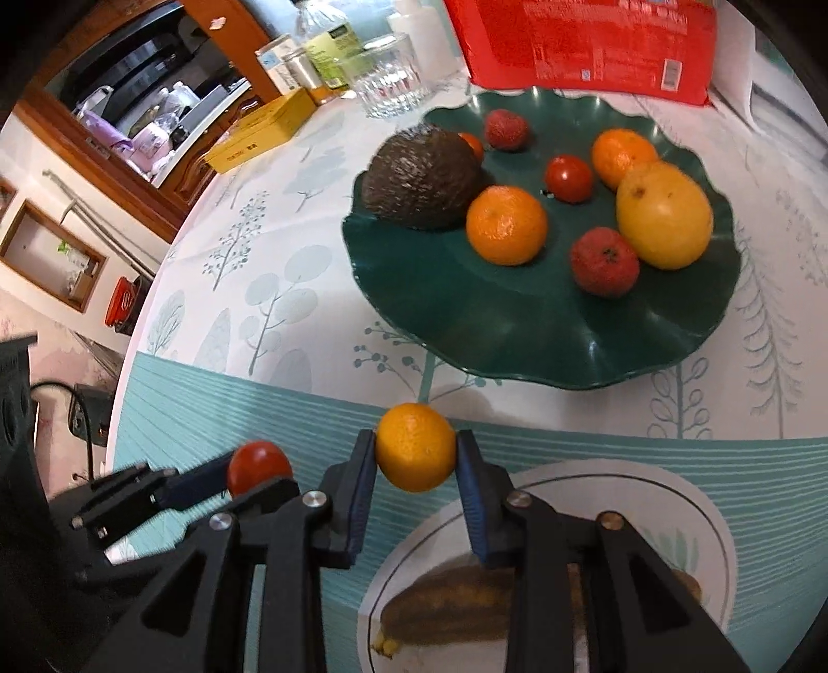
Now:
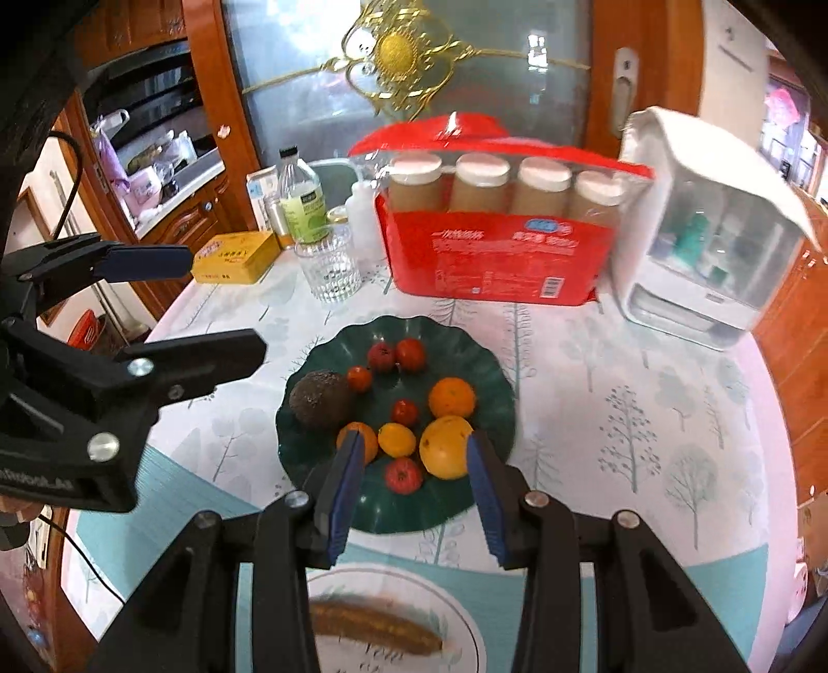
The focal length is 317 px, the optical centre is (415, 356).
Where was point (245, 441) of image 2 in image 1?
[296, 294]
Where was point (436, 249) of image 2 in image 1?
[530, 17]
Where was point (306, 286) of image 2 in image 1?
[359, 114]
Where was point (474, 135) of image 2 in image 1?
out of view
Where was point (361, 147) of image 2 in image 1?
out of view
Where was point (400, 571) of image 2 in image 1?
[633, 467]
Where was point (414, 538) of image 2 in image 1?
[641, 393]
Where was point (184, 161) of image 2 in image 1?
[187, 107]
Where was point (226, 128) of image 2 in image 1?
[220, 19]
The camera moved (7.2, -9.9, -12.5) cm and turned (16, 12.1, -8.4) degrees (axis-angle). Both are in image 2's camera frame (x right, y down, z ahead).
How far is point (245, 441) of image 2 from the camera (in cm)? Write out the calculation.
Match in image 1: (296, 294)
Lens distortion: too large to triangulate
Depth by eye ≈ 31.6 cm
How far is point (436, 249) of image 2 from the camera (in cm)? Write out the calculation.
Match in image 1: (530, 17)
Lens distortion: too large to triangulate
Depth by eye ≈ 34.8 cm
